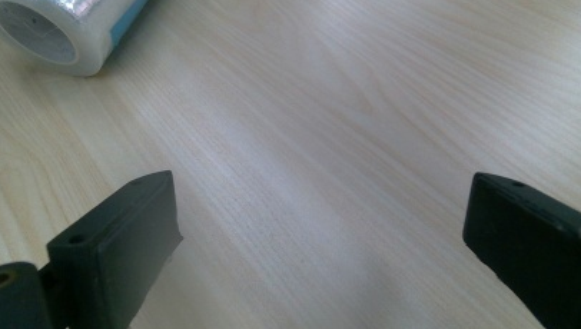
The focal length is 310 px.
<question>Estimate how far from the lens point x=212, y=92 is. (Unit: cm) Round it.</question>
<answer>roughly 18 cm</answer>
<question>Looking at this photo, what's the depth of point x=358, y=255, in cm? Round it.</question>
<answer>roughly 14 cm</answer>
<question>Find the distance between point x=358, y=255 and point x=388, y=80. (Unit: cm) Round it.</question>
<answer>roughly 11 cm</answer>
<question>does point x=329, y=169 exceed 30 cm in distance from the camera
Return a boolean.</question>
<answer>false</answer>
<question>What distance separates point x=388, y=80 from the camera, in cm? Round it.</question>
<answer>roughly 19 cm</answer>
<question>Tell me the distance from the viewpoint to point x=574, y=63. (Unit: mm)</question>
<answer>roughly 211 mm</answer>
